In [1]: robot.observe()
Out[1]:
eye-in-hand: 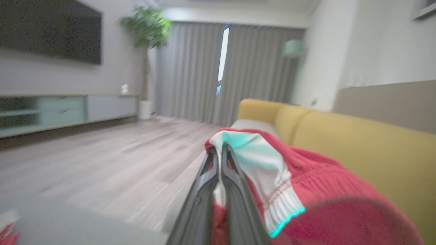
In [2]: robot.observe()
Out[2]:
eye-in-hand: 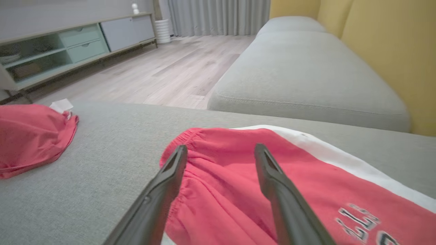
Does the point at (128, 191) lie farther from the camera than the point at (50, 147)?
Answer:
Nope.
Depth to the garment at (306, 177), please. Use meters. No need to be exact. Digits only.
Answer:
0.2
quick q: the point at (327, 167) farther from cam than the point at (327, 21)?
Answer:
Nope.
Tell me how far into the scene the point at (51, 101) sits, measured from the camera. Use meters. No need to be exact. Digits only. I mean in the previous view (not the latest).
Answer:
1.6
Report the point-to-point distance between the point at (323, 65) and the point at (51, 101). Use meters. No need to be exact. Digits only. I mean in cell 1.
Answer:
2.9
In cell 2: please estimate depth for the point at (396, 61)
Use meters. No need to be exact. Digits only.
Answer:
0.5
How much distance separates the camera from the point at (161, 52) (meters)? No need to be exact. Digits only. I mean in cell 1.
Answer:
3.6
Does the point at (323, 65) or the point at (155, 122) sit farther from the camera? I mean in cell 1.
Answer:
point at (155, 122)
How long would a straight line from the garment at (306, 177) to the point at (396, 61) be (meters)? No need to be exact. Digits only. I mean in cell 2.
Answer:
0.7
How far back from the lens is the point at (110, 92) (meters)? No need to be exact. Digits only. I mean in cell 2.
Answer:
1.5
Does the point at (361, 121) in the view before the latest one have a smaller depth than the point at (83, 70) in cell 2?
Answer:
Yep.
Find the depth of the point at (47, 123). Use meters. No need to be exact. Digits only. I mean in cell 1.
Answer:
1.6
